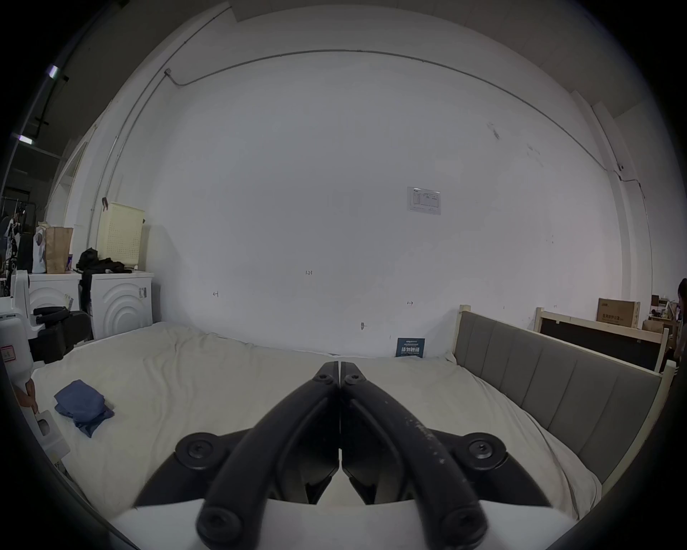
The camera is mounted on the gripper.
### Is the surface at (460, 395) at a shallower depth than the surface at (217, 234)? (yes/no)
Yes

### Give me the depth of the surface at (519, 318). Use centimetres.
113.5 cm

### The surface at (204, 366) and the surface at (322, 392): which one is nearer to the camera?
The surface at (322, 392)

